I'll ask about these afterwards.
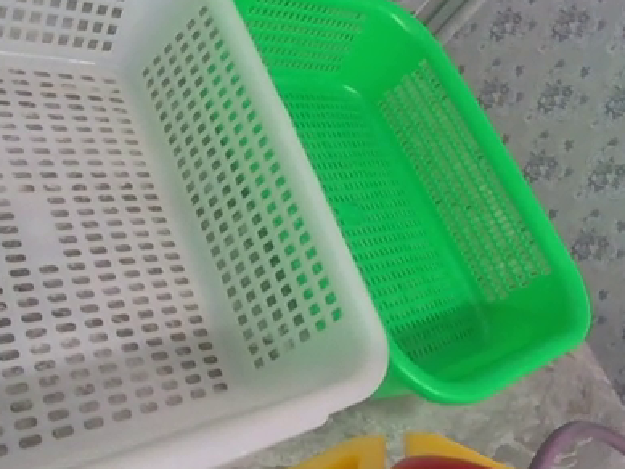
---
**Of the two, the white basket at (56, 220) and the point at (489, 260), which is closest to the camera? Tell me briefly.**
The white basket at (56, 220), I think.

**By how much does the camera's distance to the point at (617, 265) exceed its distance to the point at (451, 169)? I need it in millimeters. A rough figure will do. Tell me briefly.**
The point at (617, 265) sits 97 millimeters further back.

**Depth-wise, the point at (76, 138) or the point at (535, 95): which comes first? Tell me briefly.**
Closer: the point at (76, 138)

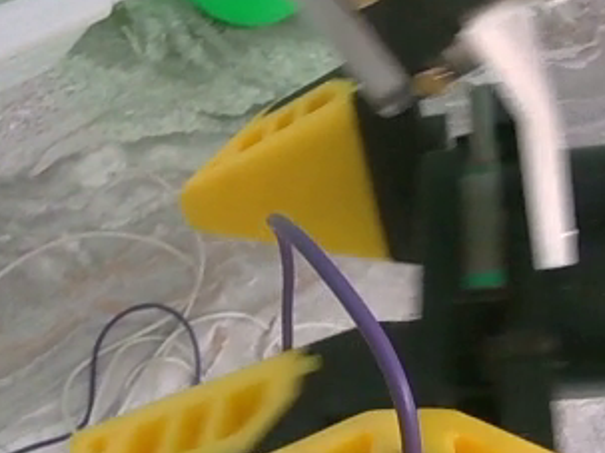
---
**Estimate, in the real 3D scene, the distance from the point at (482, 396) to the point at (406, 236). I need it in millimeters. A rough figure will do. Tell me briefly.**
Roughly 106 millimeters.

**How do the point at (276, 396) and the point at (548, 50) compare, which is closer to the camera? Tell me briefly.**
The point at (276, 396) is closer.

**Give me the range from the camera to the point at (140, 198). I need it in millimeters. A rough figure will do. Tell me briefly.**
Estimated at 343 millimeters.

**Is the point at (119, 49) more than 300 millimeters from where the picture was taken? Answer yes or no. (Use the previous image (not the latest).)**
yes

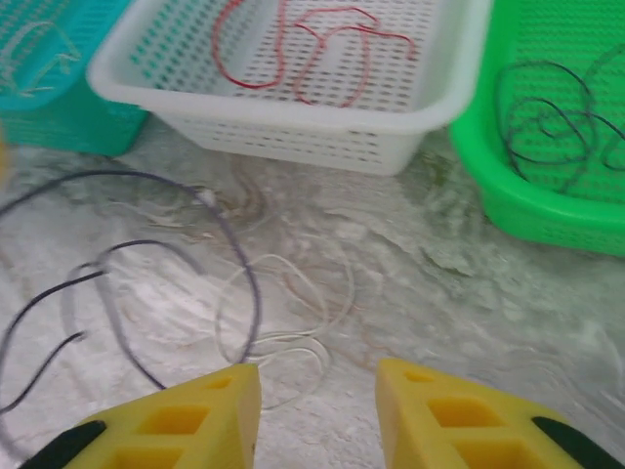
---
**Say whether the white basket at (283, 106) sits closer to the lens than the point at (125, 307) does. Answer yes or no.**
yes

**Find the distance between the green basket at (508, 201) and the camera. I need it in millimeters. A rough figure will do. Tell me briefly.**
187 millimeters from the camera.

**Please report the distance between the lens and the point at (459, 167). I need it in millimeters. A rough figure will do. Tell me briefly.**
306 millimeters.

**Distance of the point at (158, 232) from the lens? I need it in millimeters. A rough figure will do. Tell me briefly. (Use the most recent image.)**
Roughly 327 millimeters.

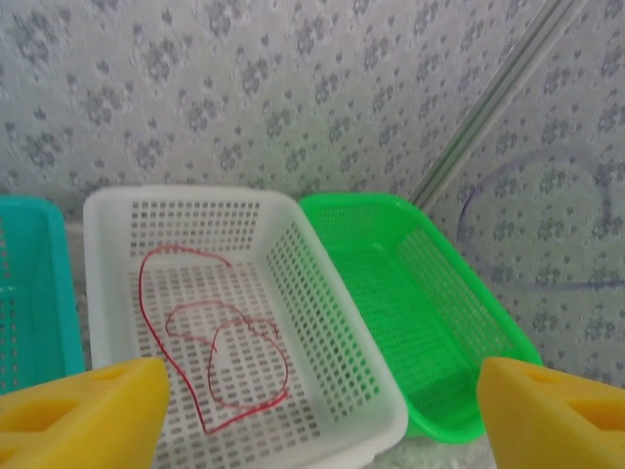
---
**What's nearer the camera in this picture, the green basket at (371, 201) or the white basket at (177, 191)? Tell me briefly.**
The white basket is nearer.

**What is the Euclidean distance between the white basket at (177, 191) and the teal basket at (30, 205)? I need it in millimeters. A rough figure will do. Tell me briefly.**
The distance is about 148 millimeters.

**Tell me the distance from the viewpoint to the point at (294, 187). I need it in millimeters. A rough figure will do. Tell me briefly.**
Its depth is about 691 millimeters.

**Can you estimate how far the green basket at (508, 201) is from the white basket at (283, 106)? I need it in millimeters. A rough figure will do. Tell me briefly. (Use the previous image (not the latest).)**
Close to 132 millimeters.

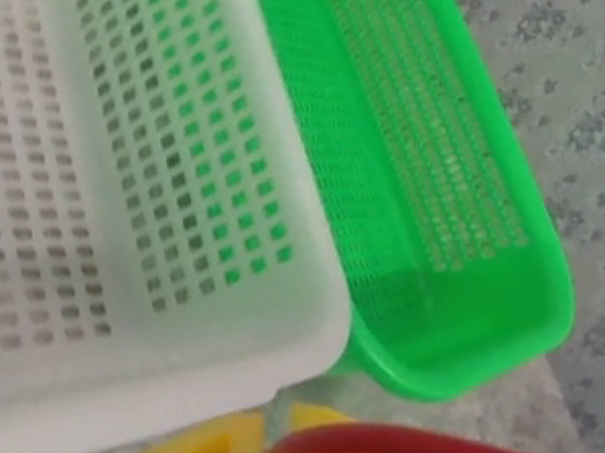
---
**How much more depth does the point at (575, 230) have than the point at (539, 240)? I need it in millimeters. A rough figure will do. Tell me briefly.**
The point at (575, 230) sits 198 millimeters further back.

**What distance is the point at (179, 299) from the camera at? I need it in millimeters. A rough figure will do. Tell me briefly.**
Somewhere near 371 millimeters.

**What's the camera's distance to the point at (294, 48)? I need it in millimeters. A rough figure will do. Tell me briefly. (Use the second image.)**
Roughly 407 millimeters.

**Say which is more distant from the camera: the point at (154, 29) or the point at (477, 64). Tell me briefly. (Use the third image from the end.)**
It would be the point at (154, 29).

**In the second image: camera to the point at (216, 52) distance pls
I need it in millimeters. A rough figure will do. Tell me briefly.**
That's 389 millimeters.

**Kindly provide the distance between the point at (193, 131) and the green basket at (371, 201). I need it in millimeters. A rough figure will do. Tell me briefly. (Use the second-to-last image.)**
It comes to 301 millimeters.

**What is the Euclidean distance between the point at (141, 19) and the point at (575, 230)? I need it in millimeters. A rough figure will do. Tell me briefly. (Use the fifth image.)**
Looks like 497 millimeters.

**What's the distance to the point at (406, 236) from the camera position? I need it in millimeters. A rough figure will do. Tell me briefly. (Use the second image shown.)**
Approximately 232 millimeters.

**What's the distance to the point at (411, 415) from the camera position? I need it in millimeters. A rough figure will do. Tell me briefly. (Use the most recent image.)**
About 524 millimeters from the camera.

